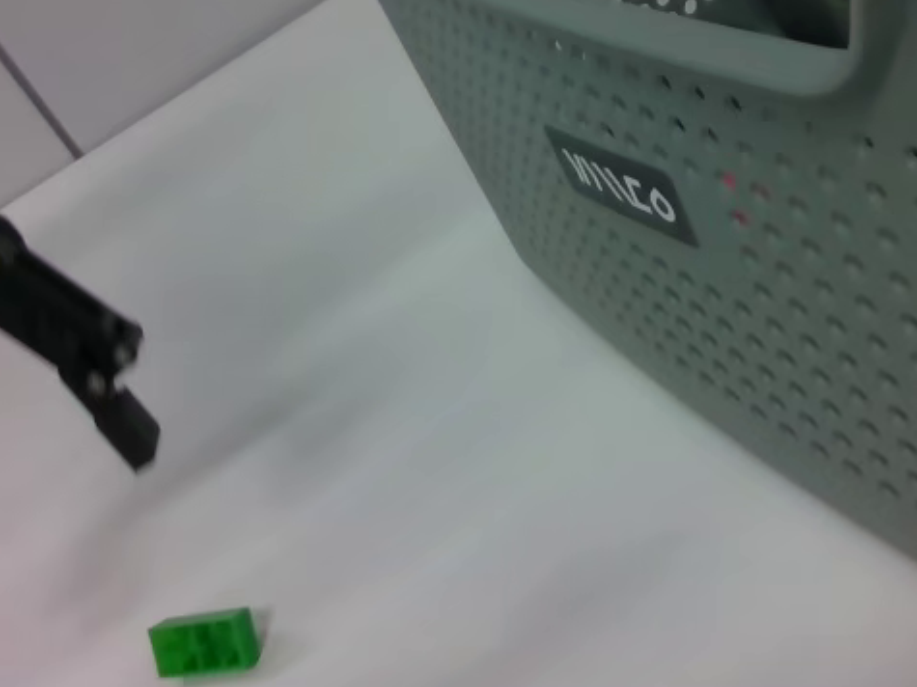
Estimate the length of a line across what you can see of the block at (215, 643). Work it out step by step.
Actual size ~ 3.4 cm
Opposite edges: (152, 653), (265, 636)
Size in pixels = sqrt((265 - 152)**2 + (653 - 636)**2) = 114 px
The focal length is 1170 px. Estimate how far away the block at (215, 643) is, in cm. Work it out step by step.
Distance = focal length * actual size / size in pixels = 1170 * 3.4 / 114 = 34.9 cm
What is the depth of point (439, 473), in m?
0.39
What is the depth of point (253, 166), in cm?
62.4
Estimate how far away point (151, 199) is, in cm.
64.4
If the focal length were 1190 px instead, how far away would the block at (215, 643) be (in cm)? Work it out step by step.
Distance = focal length * actual size / size in pixels = 1190 * 3.4 / 114 = 35.5 cm
